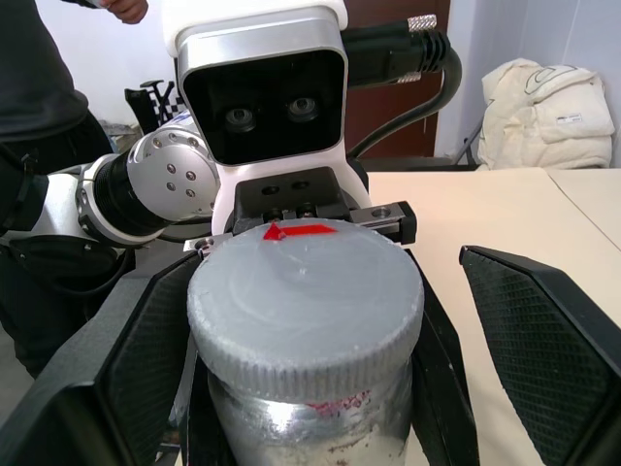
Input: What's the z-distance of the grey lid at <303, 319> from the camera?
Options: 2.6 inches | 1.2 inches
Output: 2.6 inches
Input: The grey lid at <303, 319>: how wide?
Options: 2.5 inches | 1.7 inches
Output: 1.7 inches
